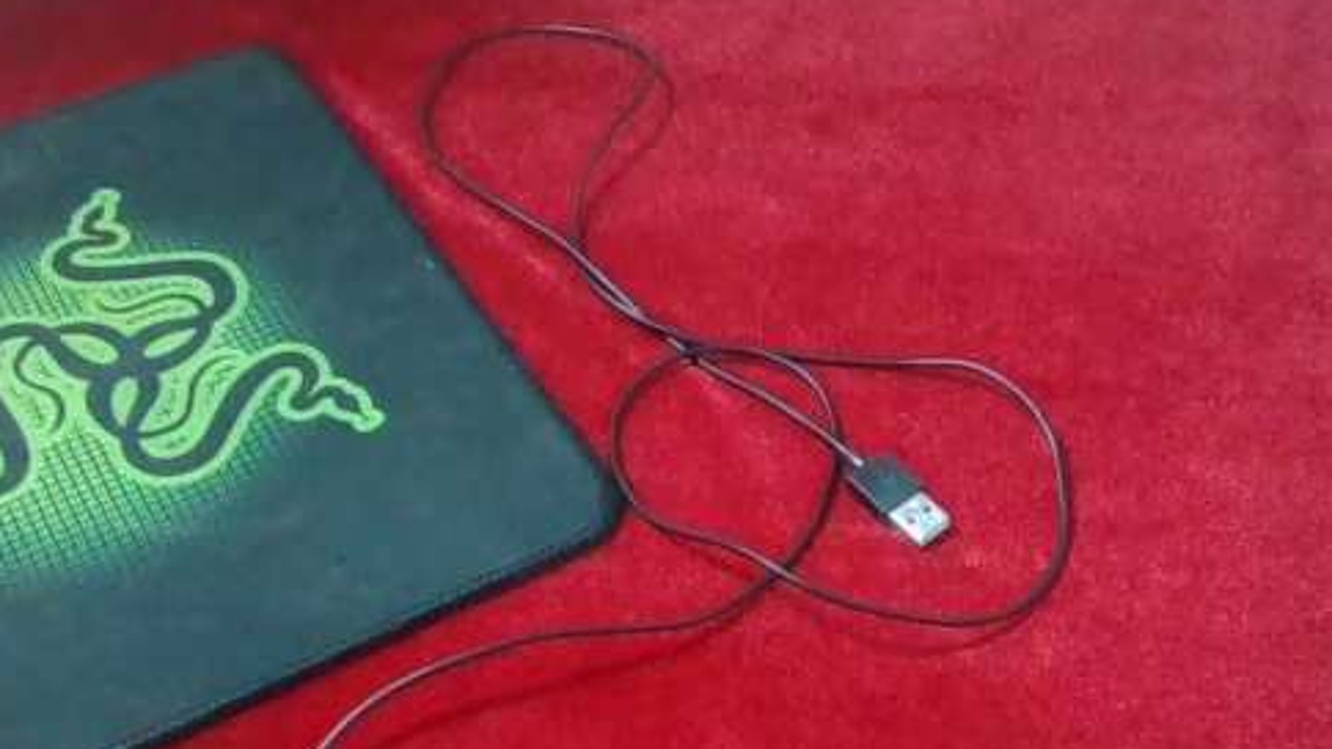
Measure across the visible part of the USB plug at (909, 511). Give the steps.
Real span: about 3.2 cm
Opposite edges: (861, 463), (937, 539)
Span in pixels = sqrt((937 - 861)^2 + (539 - 463)^2) = 107 px
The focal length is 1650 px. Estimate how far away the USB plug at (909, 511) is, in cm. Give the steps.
Depth = focal length * real span / span in pixels = 1650 * 3.2 / 107 = 49.3 cm
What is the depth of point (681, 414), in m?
0.492
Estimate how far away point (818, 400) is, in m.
0.491
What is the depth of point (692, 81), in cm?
59.8
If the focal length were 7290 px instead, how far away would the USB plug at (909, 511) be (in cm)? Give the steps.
Depth = focal length * real span / span in pixels = 7290 * 3.2 / 107 = 218.0 cm
